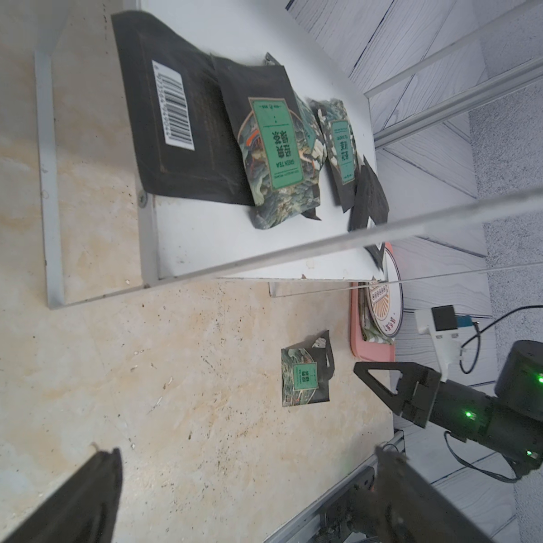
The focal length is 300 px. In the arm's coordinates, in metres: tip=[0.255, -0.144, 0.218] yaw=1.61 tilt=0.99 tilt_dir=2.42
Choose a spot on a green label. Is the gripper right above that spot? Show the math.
Green label: pixel (269, 110)
Spot straight below the gripper: (45, 395)
Gap right in the image ~ 0.056 m
Gap up in the image ~ 0.164 m
Image right, in the arm's axes = (cos(yaw), sin(yaw)) = (cos(1.61), sin(1.61)) = (-0.039, 0.999)
Image up, in the arm's axes = (-sin(yaw), cos(yaw)) = (-0.999, -0.039)
Move = gap right * image right + gap up * image up = 0.056 * (-0.039, 0.999) + 0.164 * (-0.999, -0.039) = (-0.166, 0.050) m
Target = tip + move = (0.255, -0.144) + (-0.166, 0.050) = (0.089, -0.094) m
Distance to move = sqrt((-0.166)**2 + 0.050**2) = 0.173 m
Lined up (within 0.02 m)? 0.173 >= 0.02, so no
